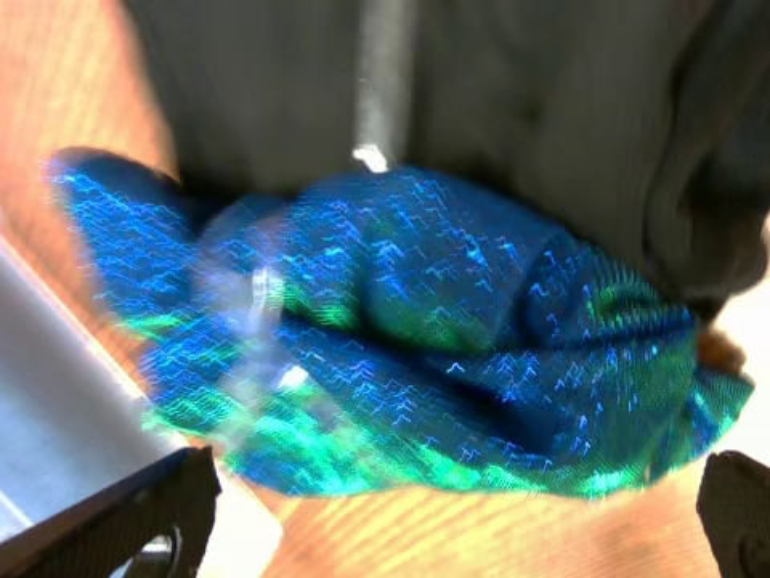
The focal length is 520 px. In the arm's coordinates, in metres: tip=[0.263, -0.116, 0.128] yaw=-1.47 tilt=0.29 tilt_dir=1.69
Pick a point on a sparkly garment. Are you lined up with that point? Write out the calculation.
Sparkly garment: at (538, 386)
Where the gripper would land: (537, 279)
Gap right in the image: about 0.006 m
Gap up in the image: about -0.025 m
Image right, in the arm's axes = (cos(yaw), sin(yaw)) = (cos(-1.47), sin(-1.47)) = (0.101, -0.995)
Image up, in the arm's axes = (-sin(yaw), cos(yaw)) = (0.995, 0.101)
Move = gap right * image right + gap up * image up = 0.006 * (0.101, -0.995) + (-0.025) * (0.995, 0.101) = (-0.024, -0.008) m
Goal = tip + move = (0.263, -0.116) + (-0.024, -0.008) = (0.239, -0.124) m
Distance to move = sqrt((-0.024)^2 + (-0.008)^2) = 0.025 m
Lined up (within 0.02 m)? 0.025 >= 0.02, so no
